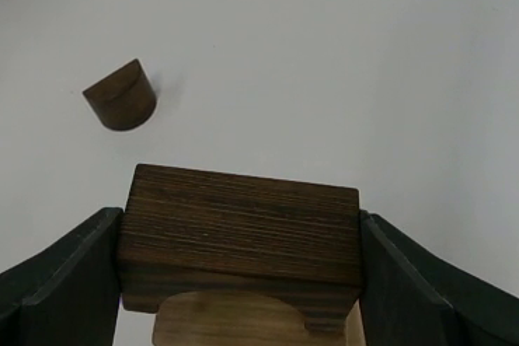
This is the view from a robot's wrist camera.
Q1. Would the dark brown round wood block @ [121, 98] need a longer hook than the dark brown arch-shaped wood block @ [199, 231] to pull it in to the camera?
A1. Yes

Q2. Wiping the photo from its left edge toward its right edge, which gets reached sooner, the dark brown arch-shaped wood block @ [199, 231] or the dark brown round wood block @ [121, 98]?
A2. The dark brown round wood block

Q3. If a cloth is pulled across the picture starting from the left edge, which gets covered first: the dark brown arch-shaped wood block @ [199, 231] or the dark brown round wood block @ [121, 98]?
A3. The dark brown round wood block

Q4. To make the dark brown round wood block @ [121, 98] as far from the camera as the dark brown arch-shaped wood block @ [199, 231], which way would the dark brown round wood block @ [121, 98] need to move, toward the camera or away from the camera?
A4. Toward the camera

